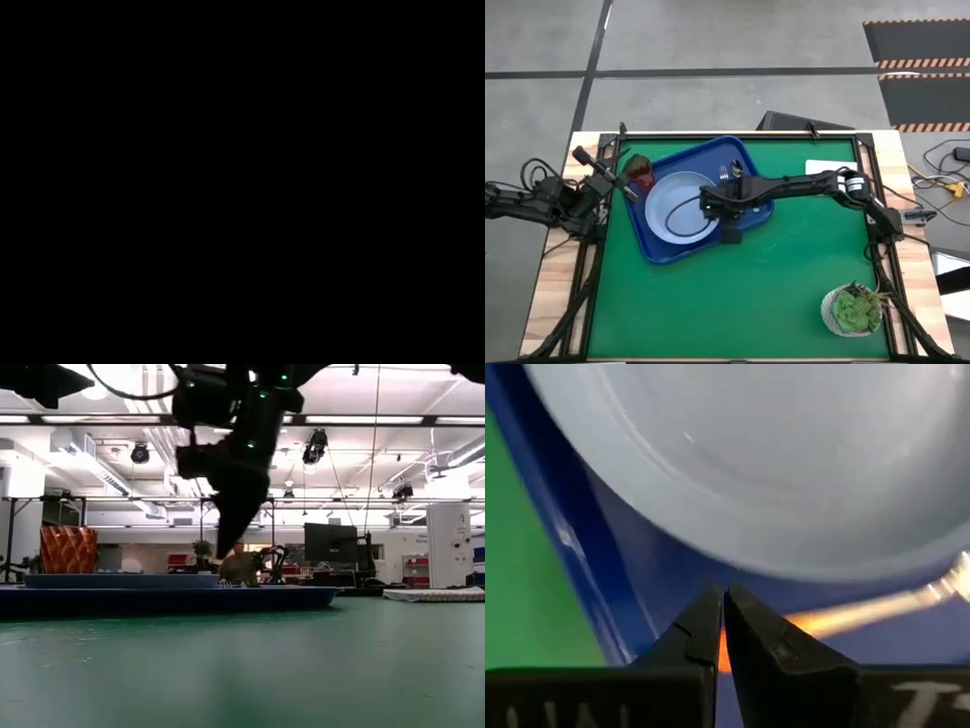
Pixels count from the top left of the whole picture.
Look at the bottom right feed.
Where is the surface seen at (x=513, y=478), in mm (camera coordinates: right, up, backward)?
(-104, 33, -151)

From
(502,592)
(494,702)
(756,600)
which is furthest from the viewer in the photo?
(502,592)

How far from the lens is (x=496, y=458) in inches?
5.89

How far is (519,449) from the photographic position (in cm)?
14.9

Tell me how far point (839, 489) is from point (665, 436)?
0.10 metres

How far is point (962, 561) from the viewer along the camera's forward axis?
0.20 m

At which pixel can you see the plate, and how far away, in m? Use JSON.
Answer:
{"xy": [780, 456], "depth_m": 0.177}

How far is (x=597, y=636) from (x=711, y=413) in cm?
12.8

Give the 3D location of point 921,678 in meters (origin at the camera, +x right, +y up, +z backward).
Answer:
(0.021, -0.014, -0.037)

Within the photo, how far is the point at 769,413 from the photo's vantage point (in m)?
0.18

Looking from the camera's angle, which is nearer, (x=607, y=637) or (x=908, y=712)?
(x=908, y=712)

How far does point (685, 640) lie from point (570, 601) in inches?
4.47

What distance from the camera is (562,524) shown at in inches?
6.05

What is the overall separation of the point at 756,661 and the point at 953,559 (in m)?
0.17

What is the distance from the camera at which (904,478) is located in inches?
7.52

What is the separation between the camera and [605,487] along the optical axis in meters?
0.16

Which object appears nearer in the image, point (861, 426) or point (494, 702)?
point (494, 702)

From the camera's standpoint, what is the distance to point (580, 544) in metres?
0.16
